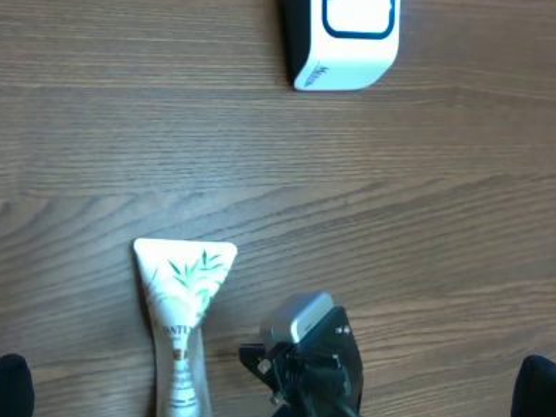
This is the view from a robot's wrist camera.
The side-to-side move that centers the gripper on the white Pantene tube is 6.6 cm left.
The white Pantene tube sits 36.6 cm from the camera.
